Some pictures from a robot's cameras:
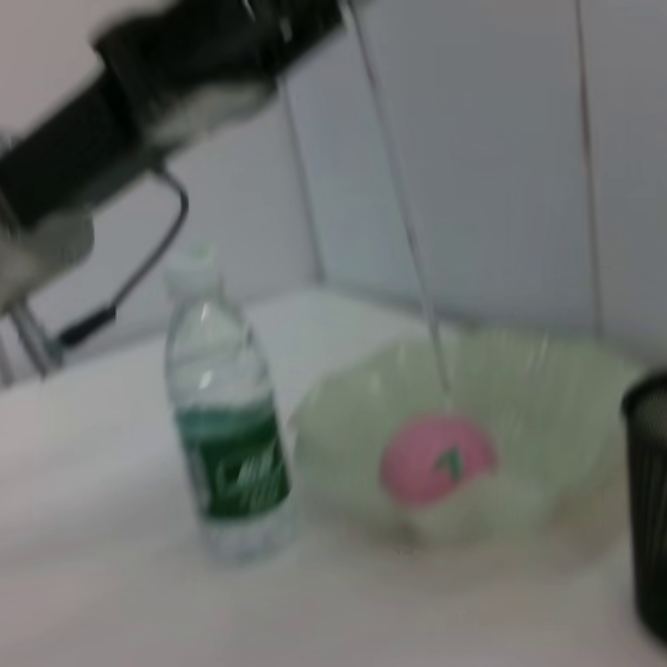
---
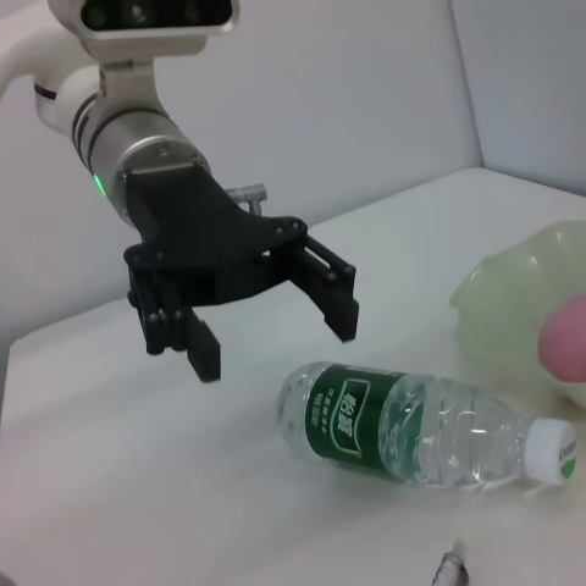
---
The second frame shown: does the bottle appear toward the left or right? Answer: Right
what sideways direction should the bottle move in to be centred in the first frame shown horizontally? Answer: Right
